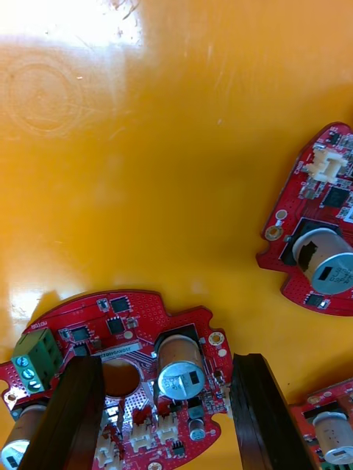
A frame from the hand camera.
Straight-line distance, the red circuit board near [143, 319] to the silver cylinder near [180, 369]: 2 centimeters.
